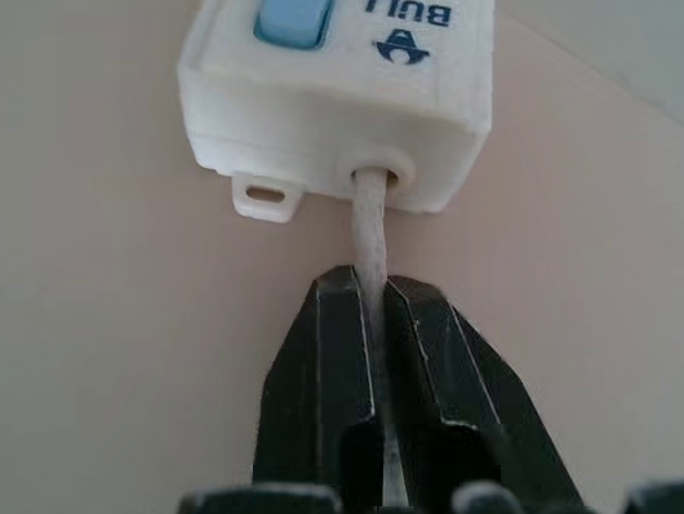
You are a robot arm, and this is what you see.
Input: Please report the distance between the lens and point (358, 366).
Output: 6.6 cm
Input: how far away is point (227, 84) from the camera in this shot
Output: 10.2 cm
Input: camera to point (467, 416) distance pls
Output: 6.3 cm
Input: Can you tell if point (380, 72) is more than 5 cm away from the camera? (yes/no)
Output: yes
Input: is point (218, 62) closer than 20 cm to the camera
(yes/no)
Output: yes
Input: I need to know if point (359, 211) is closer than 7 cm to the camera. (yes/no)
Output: no
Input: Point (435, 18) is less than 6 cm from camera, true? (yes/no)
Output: no
